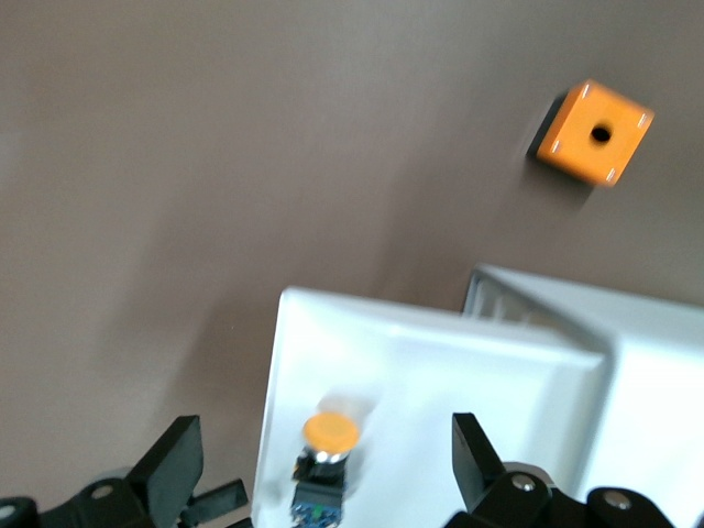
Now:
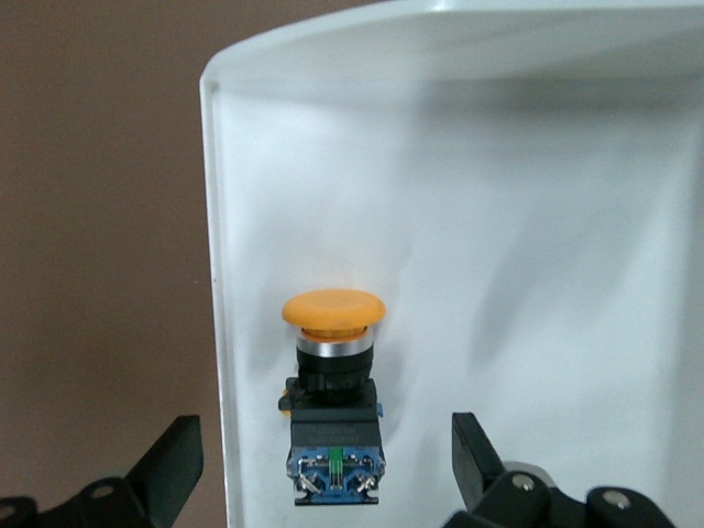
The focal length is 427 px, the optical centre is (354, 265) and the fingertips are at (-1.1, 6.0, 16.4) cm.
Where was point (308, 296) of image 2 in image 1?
[318, 422]
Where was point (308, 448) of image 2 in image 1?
[303, 502]
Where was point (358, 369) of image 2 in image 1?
[337, 468]
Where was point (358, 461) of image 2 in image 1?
[328, 514]
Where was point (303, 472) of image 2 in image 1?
[298, 514]
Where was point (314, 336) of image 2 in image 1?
[317, 447]
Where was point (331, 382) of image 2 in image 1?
[322, 472]
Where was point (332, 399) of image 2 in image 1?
[321, 480]
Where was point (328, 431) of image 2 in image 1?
[315, 496]
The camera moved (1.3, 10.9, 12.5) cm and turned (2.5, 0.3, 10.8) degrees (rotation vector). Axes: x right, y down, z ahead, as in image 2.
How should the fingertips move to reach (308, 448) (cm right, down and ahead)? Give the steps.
Match in image 1: (303, 502)
Lens distortion: small
Without the rotation = (303, 502) rotated by (-2.5, -0.3, -10.8) degrees = (348, 533)
Disparity in y = 533 - 448 = 85 px
Pixels from centre = 533 - 265 = 268 px
Depth = (focal length * move down - pixels from centre * move ahead) / disparity = (427 * 10.9 - 268 * 12.5) / 85 = (4654.3 - 3350) / 85 = 1304.3 / 85 = 15.3 cm
Right of the camera = (x - centre x) * depth / focal length = (308 - 354) * 15.3 / 427 = -1.6 cm
Down from the camera = (y - centre y) * depth / focal length = (448 - 265) * 15.3 / 427 = 6.6 cm
Offset = (right, down, depth) - fingertips = (-1.6, 6.6, 15.3) - (-1.1, 6.0, 16.4) = (-0.5, 0.6, -1.1) cm
Between the fingers? yes
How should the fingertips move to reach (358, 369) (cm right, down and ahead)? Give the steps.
Match in image 1: (337, 468)
Lens distortion: small
Without the rotation = (337, 468) rotated by (-2.5, -0.3, -10.8) degrees = (375, 491)
Disparity in y = 491 - 369 = 122 px
Pixels from centre = 491 - 265 = 226 px
Depth = (focal length * move down - pixels from centre * move ahead) / disparity = (427 * 10.9 - 226 * 12.5) / 122 = (4654.3 - 2825) / 122 = 1829.3 / 122 = 15.0 cm
Right of the camera = (x - centre x) * depth / focal length = (358 - 354) * 15.0 / 427 = 0.1 cm
Down from the camera = (y - centre y) * depth / focal length = (369 - 265) * 15.0 / 427 = 3.7 cm
Offset = (right, down, depth) - fingertips = (0.1, 3.7, 15.0) - (-1.1, 6.0, 16.4) = (1.2, -2.3, -1.4) cm
Between the fingers? no
